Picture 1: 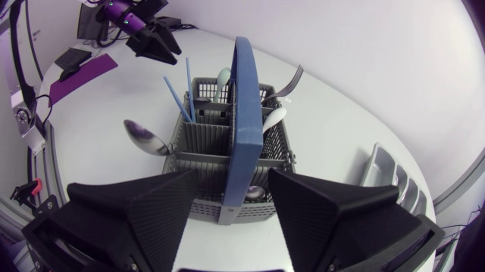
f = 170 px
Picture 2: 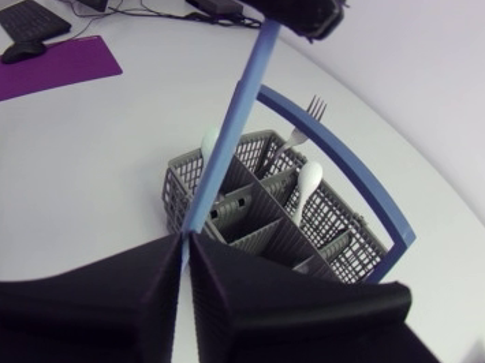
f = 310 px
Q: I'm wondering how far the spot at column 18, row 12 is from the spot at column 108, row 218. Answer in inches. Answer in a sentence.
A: A string stretched from the spot at column 108, row 218 to the spot at column 18, row 12 would measure 37.4 in.
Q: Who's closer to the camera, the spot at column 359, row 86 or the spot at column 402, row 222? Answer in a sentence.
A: Between the spot at column 359, row 86 and the spot at column 402, row 222, the one more in the foreground is the spot at column 402, row 222.
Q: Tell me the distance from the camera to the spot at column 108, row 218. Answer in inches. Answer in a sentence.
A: Judging by eye, the spot at column 108, row 218 is 15.0 in from the camera.
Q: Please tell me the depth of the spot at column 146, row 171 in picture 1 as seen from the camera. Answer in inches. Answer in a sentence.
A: Looking through the camera, the spot at column 146, row 171 in picture 1 is about 11.2 in away.
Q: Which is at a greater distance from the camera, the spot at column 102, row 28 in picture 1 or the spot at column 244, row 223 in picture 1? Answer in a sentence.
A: Between the spot at column 102, row 28 in picture 1 and the spot at column 244, row 223 in picture 1, the more distant from the lens is the spot at column 102, row 28 in picture 1.
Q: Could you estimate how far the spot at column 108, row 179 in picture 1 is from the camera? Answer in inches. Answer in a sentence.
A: The scene depth at the spot at column 108, row 179 in picture 1 is 10.1 in.
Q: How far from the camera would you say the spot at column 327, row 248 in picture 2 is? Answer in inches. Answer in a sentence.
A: The z-distance from the camera to the spot at column 327, row 248 in picture 2 is 12.0 in.
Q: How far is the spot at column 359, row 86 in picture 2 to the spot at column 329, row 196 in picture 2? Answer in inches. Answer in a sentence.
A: The straight-line distance between the spot at column 359, row 86 in picture 2 and the spot at column 329, row 196 in picture 2 is 22.4 in.
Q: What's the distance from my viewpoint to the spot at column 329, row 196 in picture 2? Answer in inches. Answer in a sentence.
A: The spot at column 329, row 196 in picture 2 lies at roughly 13.6 in from the camera.
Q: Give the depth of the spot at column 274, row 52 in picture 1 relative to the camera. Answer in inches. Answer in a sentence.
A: The camera sees the spot at column 274, row 52 in picture 1 at a depth of 28.7 in.
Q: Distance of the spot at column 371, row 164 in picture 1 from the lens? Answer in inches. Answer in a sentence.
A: The spot at column 371, row 164 in picture 1 appears at a camera distance of 11.4 in.
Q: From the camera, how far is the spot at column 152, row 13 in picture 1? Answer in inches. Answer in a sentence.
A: The depth of the spot at column 152, row 13 in picture 1 is 10.6 in.
